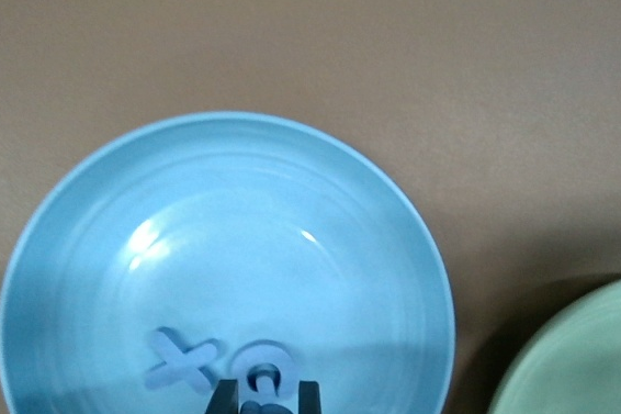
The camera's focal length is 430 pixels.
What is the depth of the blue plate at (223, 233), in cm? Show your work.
Actual size: about 18.7 cm
Edges: (1, 295), (444, 273)
Size in pixels = sqrt((444 - 1)^2 + (295 - 273)^2) = 444 px
Distance from the camera = focal length * actual size / size in pixels = 430 * 18.7 / 444 = 18.1 cm
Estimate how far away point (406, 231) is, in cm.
18.9
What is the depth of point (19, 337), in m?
0.181
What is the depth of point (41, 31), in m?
0.195
